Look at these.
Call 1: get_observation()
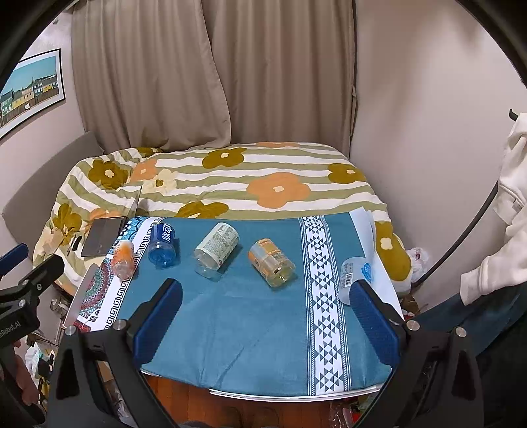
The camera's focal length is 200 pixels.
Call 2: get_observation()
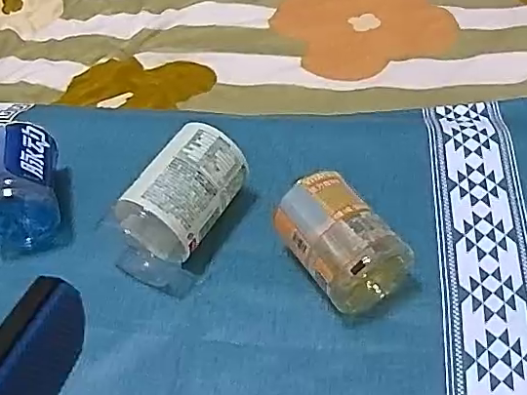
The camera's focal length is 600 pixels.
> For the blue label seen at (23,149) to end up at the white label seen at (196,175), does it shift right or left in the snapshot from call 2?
Right
